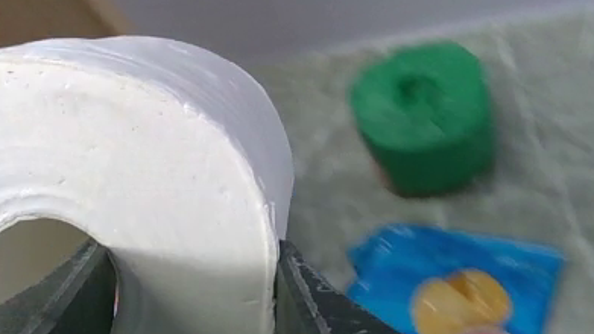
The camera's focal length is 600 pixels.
Question: Where would the green roll at pixel x=421, y=102 land, top or bottom, once the image is given a quarter-turn clockwise?
Answer: Bottom.

Question: Viewed from the camera, which direction does the green roll at pixel x=421, y=102 move if it trades places with the white paper towel roll at pixel x=143, y=143: right or left?
Answer: Left.

